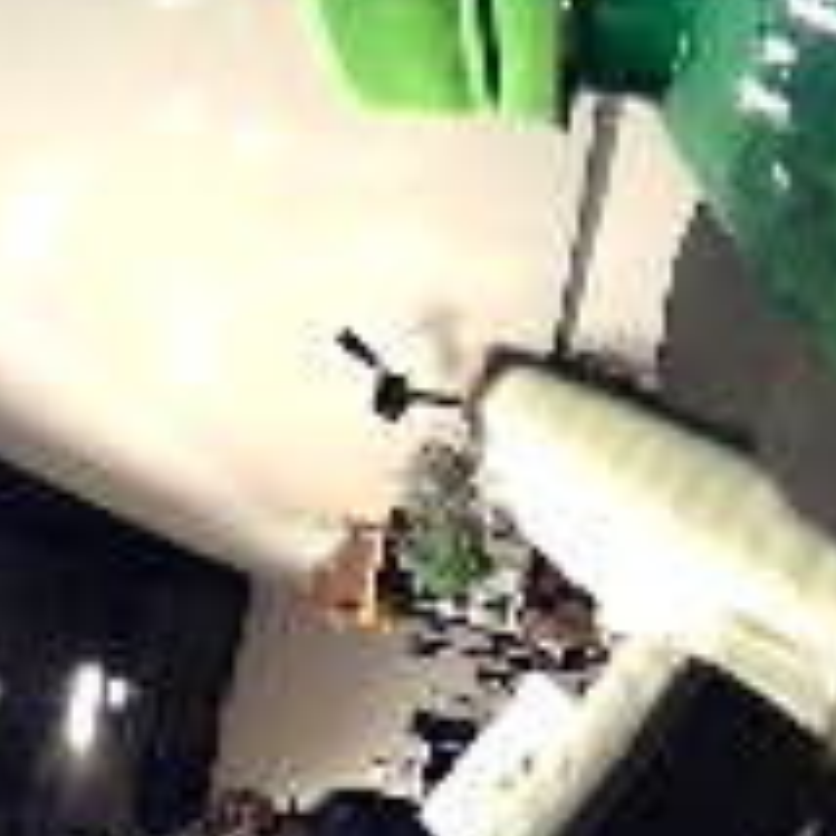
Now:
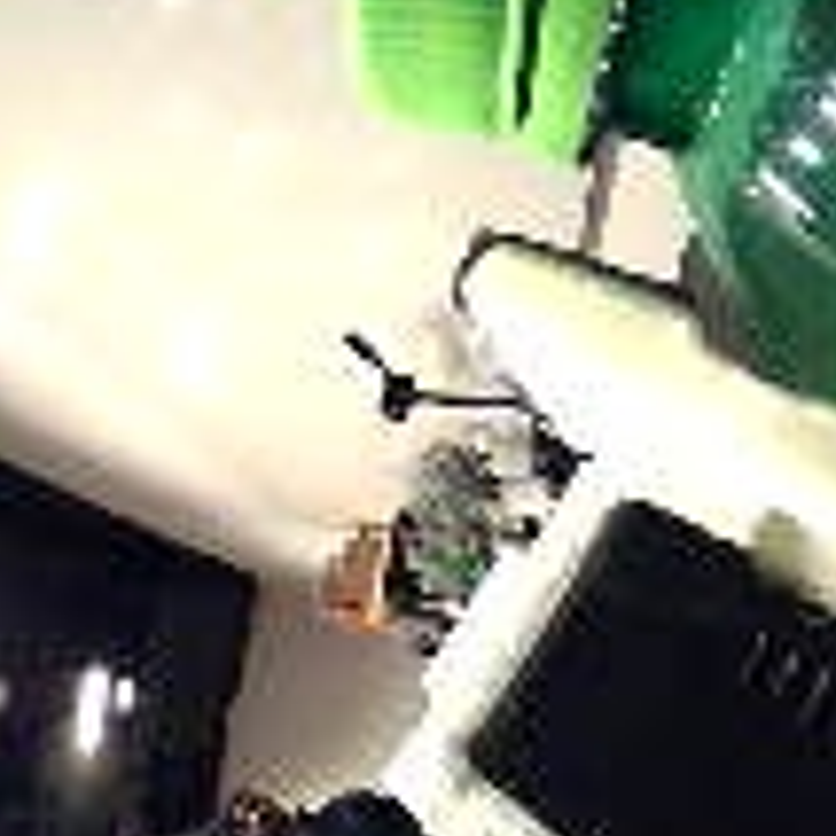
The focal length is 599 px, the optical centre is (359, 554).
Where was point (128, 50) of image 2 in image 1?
[128, 49]
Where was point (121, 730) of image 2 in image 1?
[113, 728]
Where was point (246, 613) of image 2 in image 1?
[240, 612]
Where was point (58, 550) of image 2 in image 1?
[53, 548]
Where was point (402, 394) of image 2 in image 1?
[396, 393]
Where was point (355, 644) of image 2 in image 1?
[349, 644]
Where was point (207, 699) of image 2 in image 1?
[198, 698]
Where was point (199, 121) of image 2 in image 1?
[197, 120]
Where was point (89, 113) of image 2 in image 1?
[88, 111]
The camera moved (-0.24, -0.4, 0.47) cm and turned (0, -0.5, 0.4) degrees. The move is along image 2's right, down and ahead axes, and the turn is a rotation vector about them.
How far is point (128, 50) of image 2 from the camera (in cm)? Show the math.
Match in image 1: (128, 49)
Lens distortion: too large to triangulate
Depth by eye ~ 58.9 cm
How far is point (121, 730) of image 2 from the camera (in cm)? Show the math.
Match in image 1: (113, 728)
Lens distortion: too large to triangulate
Depth by eye ~ 521.8 cm
